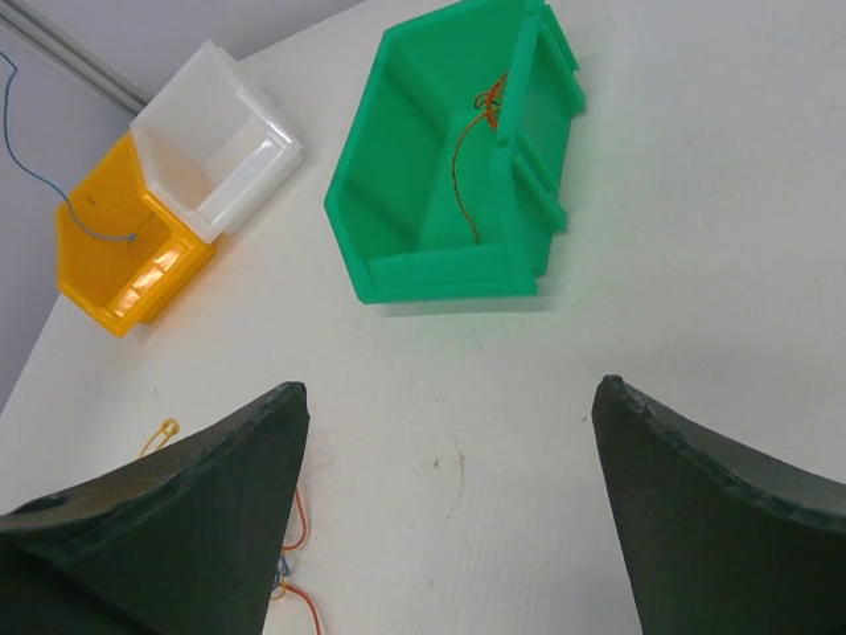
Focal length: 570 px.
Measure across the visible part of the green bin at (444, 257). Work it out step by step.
True size ≈ 13.4 cm
Opposite edges: (343, 151), (563, 151)
Apparent size = 563 - 343 = 220 px
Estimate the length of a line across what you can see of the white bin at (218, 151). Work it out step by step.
True size ≈ 12.6 cm
Opposite edges: (158, 198), (263, 93)
Apparent size = √((263 - 158)² + (198 - 93)²) = 148 px
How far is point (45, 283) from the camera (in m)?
0.73
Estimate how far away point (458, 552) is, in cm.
28.7
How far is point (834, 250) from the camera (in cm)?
25.5
